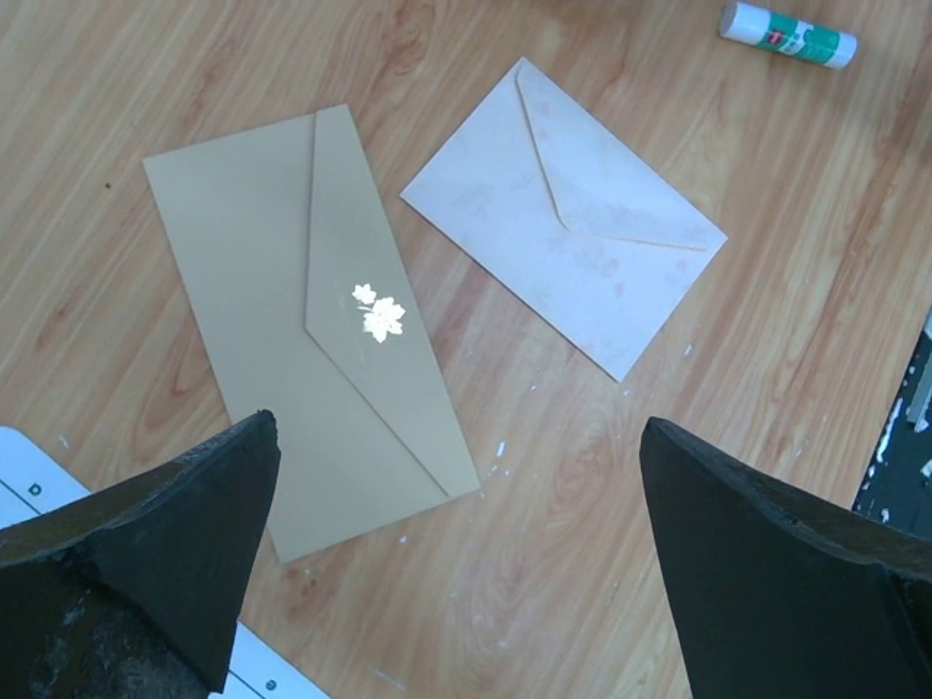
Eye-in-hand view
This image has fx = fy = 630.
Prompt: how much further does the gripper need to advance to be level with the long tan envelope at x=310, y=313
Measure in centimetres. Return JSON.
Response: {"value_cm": 14.3}

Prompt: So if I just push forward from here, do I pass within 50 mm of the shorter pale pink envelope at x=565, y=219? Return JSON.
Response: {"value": false}

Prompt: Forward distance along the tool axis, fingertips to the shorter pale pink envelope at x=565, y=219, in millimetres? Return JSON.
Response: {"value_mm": 206}

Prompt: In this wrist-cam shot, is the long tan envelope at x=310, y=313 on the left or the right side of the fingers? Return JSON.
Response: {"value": "left"}

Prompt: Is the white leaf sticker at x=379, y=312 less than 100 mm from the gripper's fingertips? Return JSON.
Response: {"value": false}

